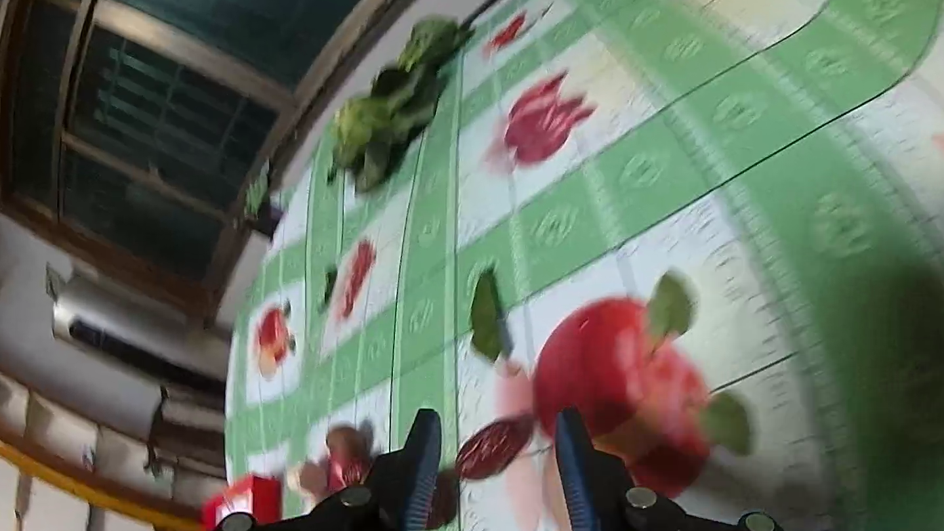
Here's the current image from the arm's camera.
If the wrinkled date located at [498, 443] slid steadily rightward across the picture while the leaf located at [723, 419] stayed put, would their side-to-side gap shrink at first? Answer: yes
If the picture were rotated 270 degrees clockwise, would the wrinkled date appear above or below the leaf? Answer: below
